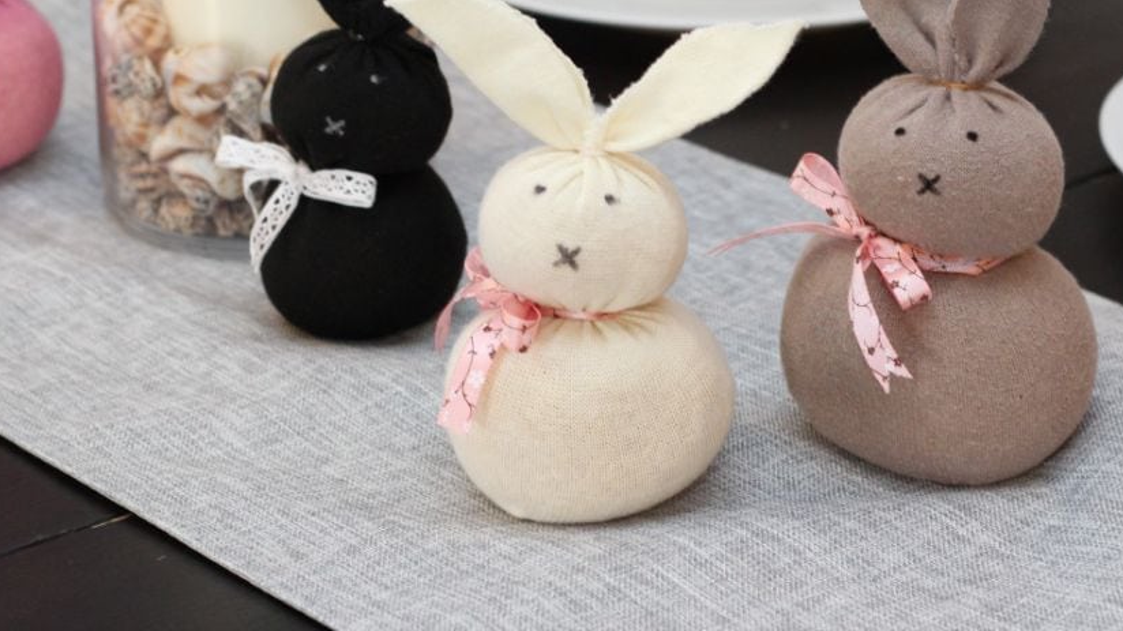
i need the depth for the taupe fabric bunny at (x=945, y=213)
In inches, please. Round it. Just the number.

37

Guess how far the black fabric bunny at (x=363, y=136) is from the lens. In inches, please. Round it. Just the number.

41

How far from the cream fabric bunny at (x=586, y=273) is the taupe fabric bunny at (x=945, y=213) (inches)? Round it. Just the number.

4

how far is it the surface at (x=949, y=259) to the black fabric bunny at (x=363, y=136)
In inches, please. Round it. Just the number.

8

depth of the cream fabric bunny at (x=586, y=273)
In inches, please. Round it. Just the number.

37

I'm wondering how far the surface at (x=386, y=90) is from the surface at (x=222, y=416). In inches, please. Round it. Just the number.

5

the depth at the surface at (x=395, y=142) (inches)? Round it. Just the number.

41

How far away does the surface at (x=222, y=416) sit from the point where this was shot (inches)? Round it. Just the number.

41

